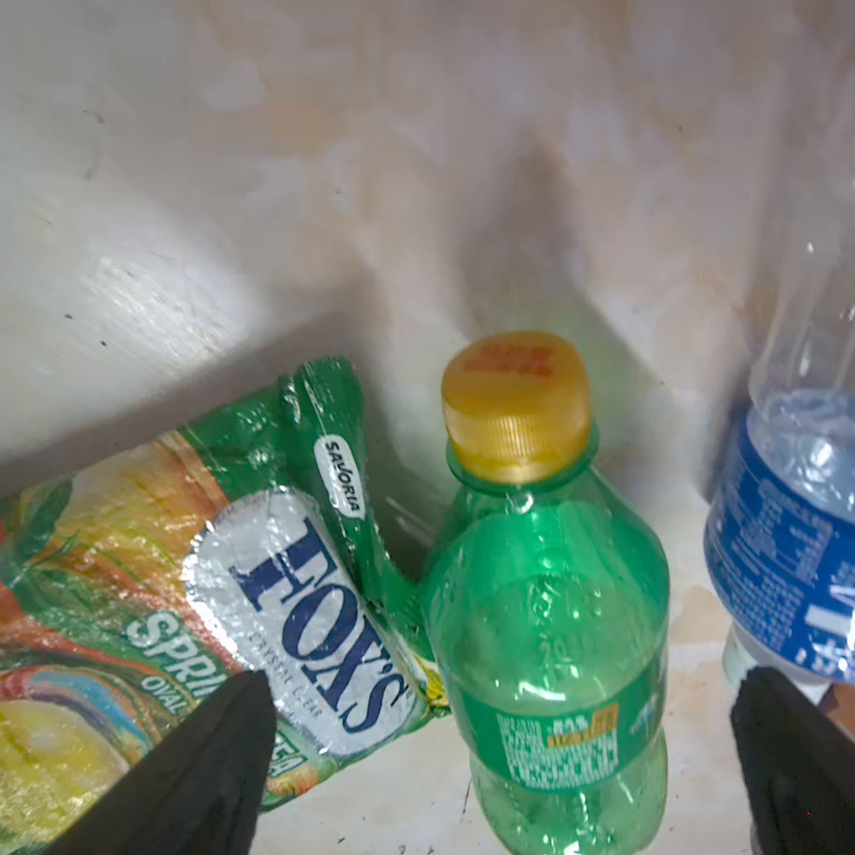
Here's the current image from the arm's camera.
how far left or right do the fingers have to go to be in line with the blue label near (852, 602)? 8.6cm to the right
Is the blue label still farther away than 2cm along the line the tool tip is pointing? yes
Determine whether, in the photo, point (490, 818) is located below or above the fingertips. below
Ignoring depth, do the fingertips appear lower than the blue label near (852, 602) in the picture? yes
